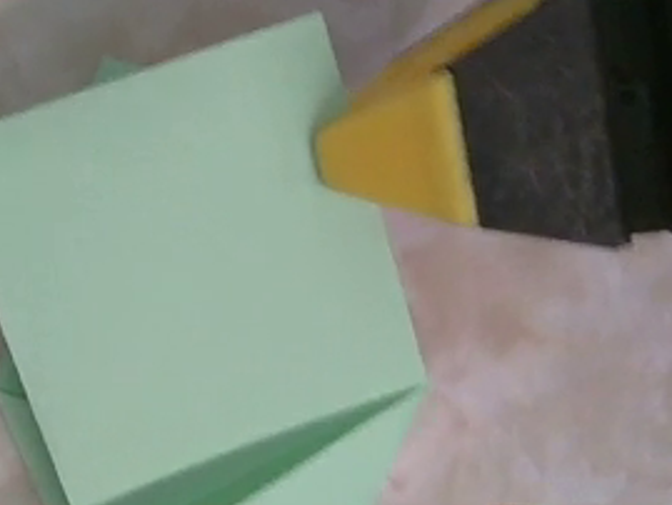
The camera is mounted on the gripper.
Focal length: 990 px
the surface at (243,436) depth ... 9.0 inches
distance from camera to the surface at (181,373) ... 8.7 inches
depth of the surface at (51,436) ... 8.3 inches
depth reading for the surface at (141,196) ... 8.2 inches
the surface at (573,91) distance from lens ... 8.2 inches
the surface at (83,473) depth (from camera) ... 8.5 inches
